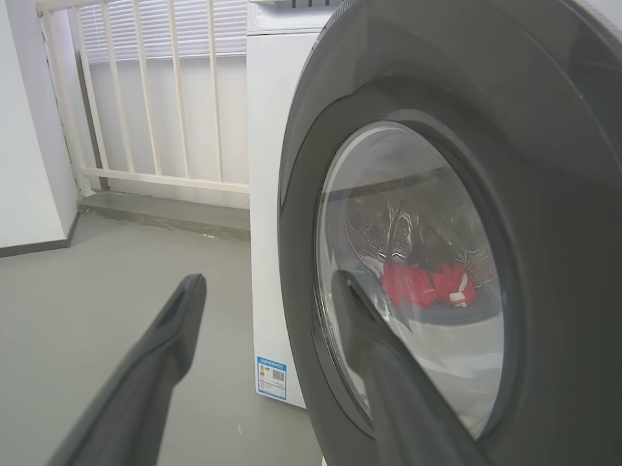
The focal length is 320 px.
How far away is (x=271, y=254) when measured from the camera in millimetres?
525

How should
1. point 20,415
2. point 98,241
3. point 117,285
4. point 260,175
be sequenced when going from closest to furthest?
point 260,175 < point 20,415 < point 117,285 < point 98,241

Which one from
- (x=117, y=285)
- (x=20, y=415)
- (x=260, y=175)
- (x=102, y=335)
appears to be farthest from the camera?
(x=117, y=285)

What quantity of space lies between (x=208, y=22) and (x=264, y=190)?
0.885m

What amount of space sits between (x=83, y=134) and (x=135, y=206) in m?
0.420

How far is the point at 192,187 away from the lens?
1.374 m

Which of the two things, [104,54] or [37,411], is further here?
[104,54]

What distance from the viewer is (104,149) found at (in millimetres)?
1391

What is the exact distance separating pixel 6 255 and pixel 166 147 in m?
0.827

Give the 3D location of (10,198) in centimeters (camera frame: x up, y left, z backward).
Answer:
(13.7, 120.1, -110.7)

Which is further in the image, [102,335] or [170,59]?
[170,59]

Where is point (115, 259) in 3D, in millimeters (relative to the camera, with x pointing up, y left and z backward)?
(-112, 802, -1213)

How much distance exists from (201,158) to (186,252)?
1.344 ft

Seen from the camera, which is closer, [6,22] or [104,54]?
[6,22]

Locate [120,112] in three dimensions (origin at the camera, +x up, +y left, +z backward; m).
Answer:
(0.524, 0.823, -1.259)

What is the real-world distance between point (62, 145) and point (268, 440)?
1.478 meters

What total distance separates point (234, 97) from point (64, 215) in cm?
92.3

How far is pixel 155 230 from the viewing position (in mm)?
1469

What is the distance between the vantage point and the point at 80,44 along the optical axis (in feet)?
3.839

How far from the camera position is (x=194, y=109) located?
1203 millimetres

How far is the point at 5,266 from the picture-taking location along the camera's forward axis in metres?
1.134

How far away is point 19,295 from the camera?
3.214 feet

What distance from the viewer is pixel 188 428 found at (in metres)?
0.626
